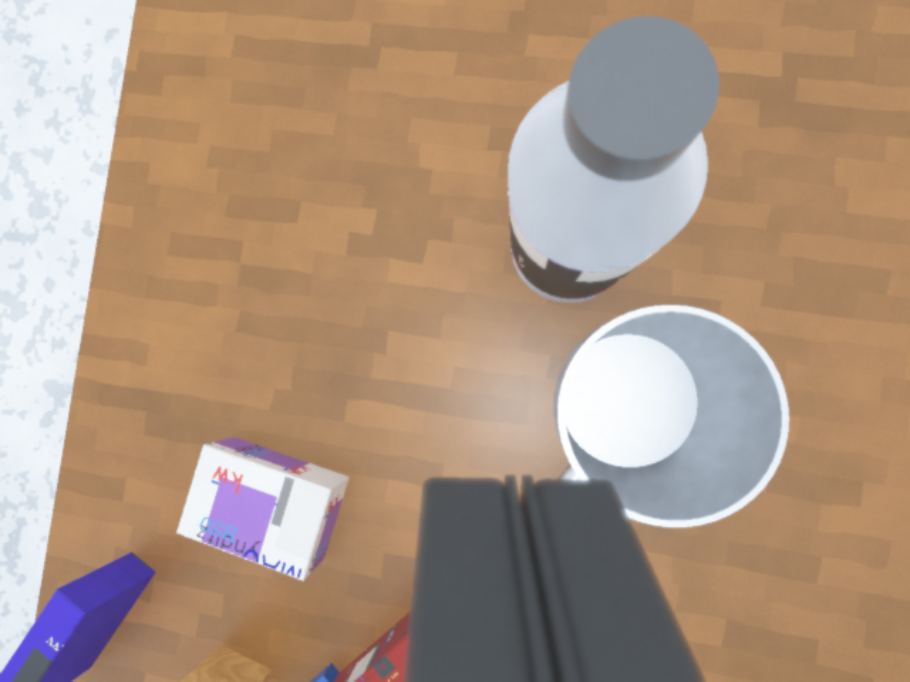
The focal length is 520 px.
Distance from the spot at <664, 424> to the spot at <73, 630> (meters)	0.275
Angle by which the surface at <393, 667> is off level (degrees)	0
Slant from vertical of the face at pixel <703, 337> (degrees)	3
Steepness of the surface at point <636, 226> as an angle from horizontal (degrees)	62
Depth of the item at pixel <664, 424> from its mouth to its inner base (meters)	0.066
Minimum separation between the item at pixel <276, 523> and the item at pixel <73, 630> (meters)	0.041
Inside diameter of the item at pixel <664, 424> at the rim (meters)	0.070
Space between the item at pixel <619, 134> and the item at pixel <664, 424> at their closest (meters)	0.013
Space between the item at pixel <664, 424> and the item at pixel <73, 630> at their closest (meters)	0.193
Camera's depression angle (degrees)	83
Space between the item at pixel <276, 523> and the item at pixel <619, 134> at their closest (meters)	0.129
